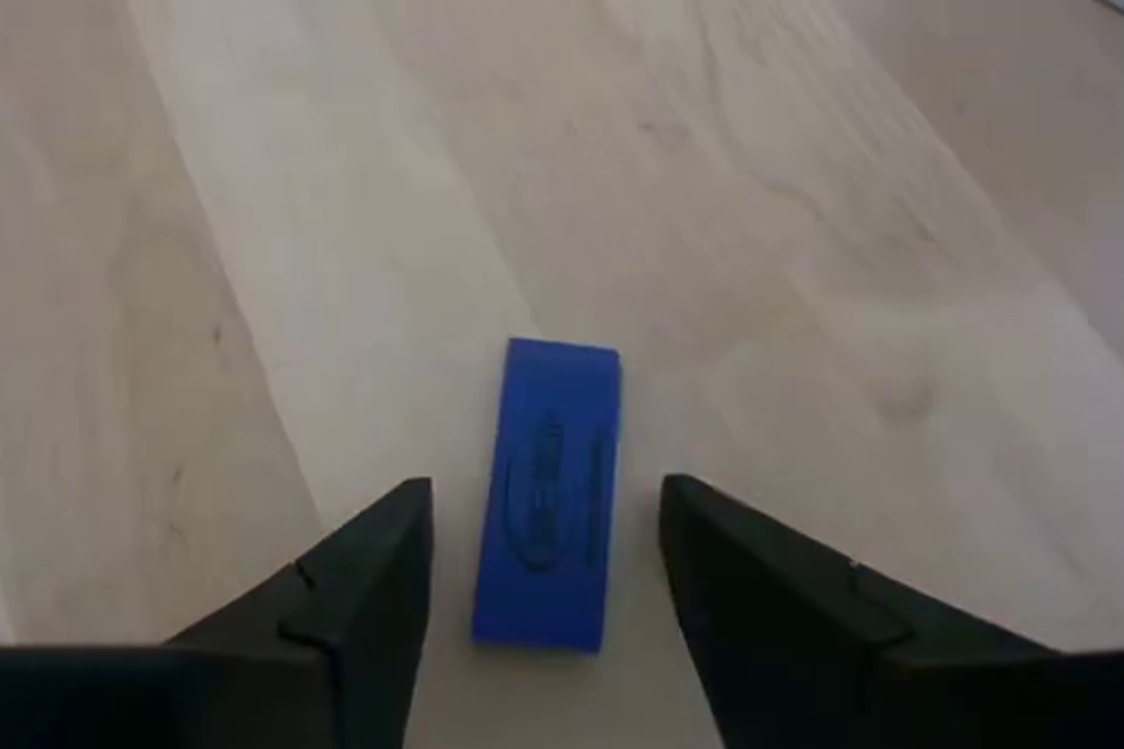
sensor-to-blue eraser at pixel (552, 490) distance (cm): 10
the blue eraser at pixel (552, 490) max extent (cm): 5
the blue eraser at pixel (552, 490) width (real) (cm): 2
